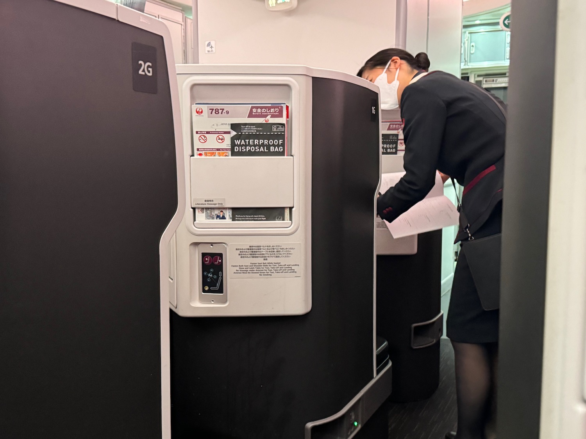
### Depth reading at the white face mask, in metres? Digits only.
2.73

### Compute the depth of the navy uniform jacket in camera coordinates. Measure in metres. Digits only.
2.31

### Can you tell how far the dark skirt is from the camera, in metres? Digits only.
2.26

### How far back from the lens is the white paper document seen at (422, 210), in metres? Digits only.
2.61

